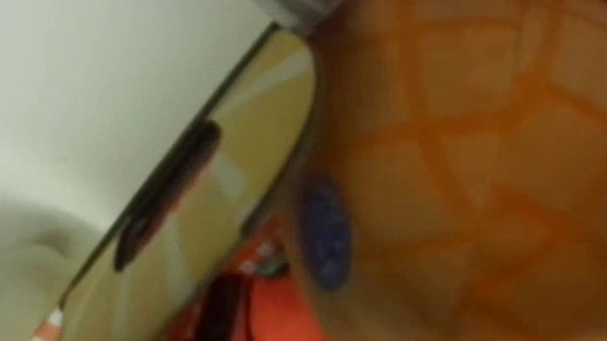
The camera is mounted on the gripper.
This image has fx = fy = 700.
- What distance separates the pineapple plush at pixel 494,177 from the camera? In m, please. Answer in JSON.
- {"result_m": 0.123}
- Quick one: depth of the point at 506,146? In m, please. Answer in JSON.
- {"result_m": 0.123}
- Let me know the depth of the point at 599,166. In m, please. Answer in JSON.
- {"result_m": 0.128}
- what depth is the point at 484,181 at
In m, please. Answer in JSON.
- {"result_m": 0.123}
